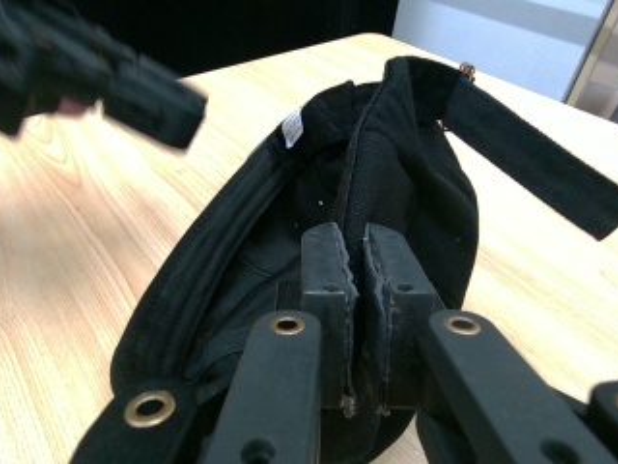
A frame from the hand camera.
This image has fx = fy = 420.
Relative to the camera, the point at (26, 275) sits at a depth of 25.0 cm.
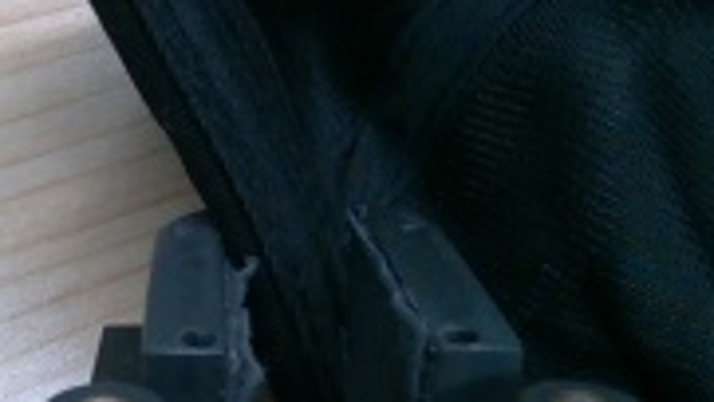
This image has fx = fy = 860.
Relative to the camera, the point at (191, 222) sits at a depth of 9.8 cm.
